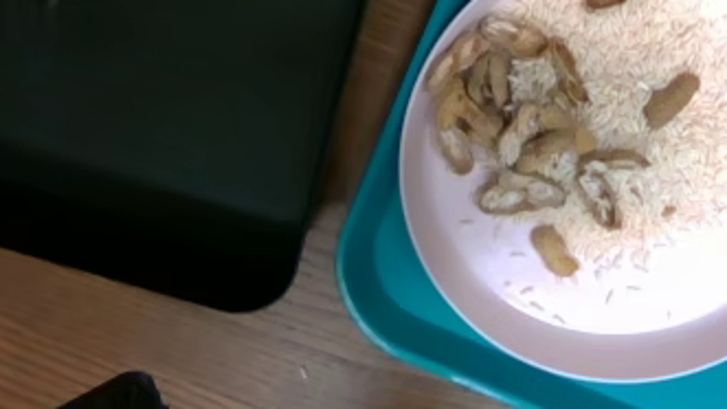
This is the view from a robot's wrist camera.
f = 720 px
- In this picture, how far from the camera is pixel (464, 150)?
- around 11.4 inches
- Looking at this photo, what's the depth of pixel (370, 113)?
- around 12.0 inches
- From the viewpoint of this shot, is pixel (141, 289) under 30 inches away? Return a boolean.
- true
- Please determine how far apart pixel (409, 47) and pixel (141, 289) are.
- around 6.5 inches
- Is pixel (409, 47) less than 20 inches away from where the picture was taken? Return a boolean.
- true
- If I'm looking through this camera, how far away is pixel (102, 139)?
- around 12.9 inches
